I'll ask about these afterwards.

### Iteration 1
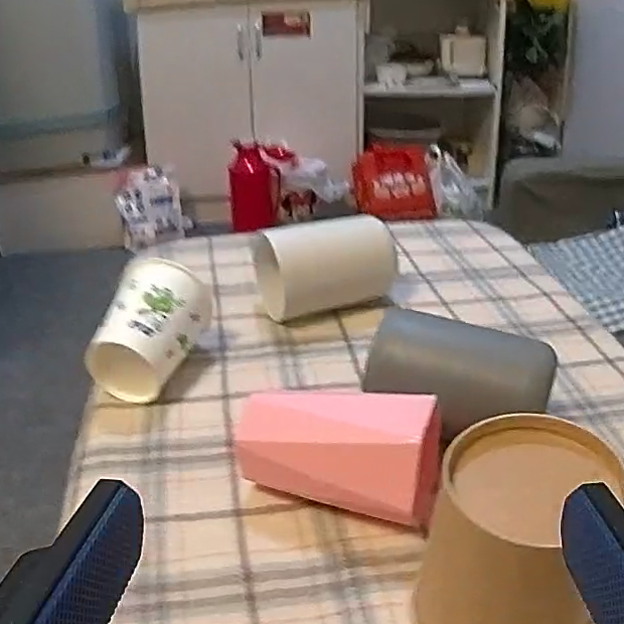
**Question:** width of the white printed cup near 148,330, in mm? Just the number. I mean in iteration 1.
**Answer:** 65


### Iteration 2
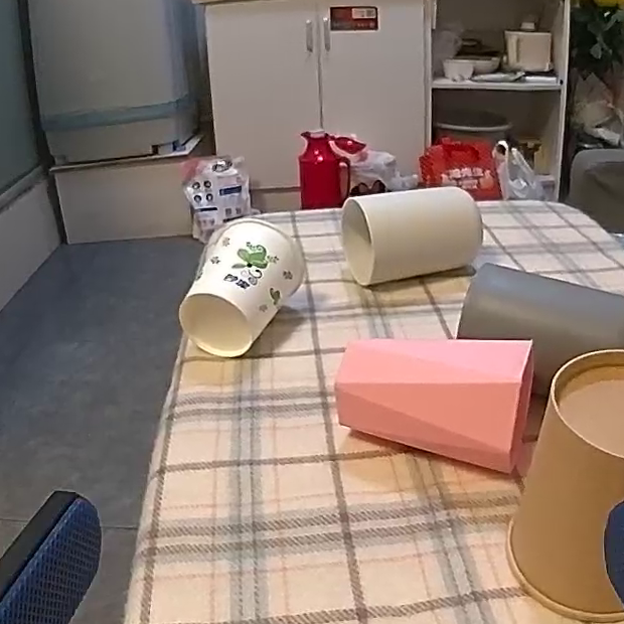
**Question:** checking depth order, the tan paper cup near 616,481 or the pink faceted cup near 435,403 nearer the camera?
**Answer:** tan paper cup

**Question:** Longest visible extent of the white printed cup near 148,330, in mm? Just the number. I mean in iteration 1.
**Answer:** 103


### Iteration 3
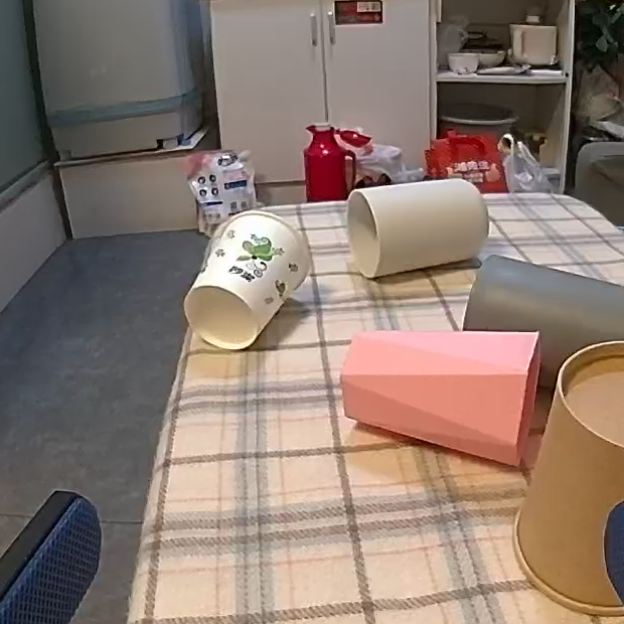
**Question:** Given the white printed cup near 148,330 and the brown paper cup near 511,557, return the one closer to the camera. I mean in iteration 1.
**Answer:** brown paper cup

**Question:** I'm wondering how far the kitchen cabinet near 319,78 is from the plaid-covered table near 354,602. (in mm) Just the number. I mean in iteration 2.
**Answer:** 1856

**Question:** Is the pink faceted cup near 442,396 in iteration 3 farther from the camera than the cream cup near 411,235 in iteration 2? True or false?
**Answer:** False

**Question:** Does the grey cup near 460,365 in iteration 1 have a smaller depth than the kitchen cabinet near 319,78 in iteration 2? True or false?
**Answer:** True

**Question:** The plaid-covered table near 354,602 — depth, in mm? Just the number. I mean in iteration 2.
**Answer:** 247

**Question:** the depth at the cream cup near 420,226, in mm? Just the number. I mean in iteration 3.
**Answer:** 470

